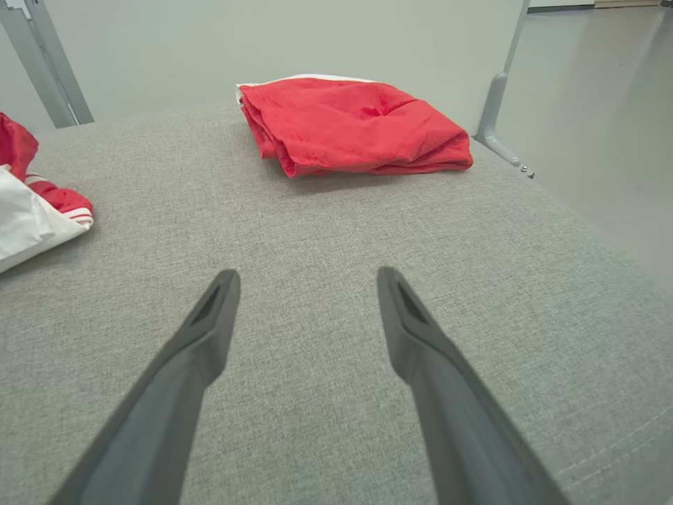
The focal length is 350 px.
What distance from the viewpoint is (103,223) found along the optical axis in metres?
0.223

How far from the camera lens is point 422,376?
0.263 feet

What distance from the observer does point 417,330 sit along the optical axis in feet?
0.281

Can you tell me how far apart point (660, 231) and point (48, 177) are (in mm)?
1382

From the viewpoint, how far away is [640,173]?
1.279m

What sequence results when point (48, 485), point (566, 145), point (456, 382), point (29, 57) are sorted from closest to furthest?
1. point (456, 382)
2. point (48, 485)
3. point (29, 57)
4. point (566, 145)

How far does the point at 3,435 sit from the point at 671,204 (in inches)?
61.66

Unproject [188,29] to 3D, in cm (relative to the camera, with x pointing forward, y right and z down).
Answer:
(56.4, -25.6, -39.0)

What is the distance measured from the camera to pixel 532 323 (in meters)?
0.205

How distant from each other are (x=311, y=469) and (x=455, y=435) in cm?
10.3

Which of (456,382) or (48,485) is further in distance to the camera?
(48,485)

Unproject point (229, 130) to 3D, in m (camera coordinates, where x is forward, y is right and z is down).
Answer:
(0.332, -0.106, -0.122)

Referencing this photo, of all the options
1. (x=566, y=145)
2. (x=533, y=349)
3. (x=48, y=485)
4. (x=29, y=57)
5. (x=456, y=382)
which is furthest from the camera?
(x=566, y=145)

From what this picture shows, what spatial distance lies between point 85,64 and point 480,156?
0.637 m

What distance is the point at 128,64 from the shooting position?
557 millimetres

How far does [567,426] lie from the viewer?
0.170 m

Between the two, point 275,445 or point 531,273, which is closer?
point 275,445

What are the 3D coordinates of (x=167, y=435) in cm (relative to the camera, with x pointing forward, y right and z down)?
(6.2, -3.2, 3.5)

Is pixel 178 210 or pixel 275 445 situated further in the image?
pixel 178 210

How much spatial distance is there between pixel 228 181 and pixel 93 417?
183 millimetres

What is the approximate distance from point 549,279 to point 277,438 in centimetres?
18.8

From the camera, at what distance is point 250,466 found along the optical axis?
0.141 m

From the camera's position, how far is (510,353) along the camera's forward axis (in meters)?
0.190
